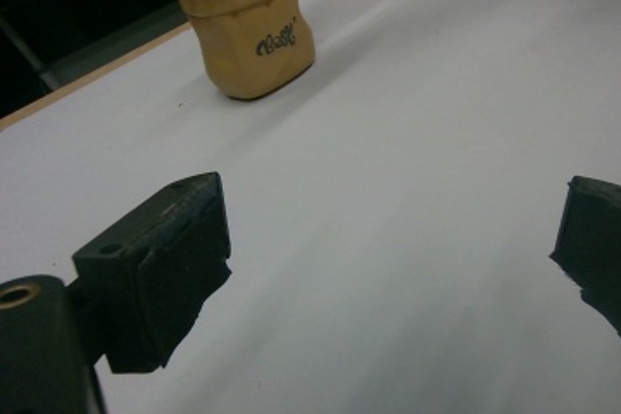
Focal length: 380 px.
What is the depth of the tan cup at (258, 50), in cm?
26.7
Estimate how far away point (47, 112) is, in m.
0.34
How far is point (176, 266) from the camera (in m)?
0.07
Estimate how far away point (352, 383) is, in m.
0.13
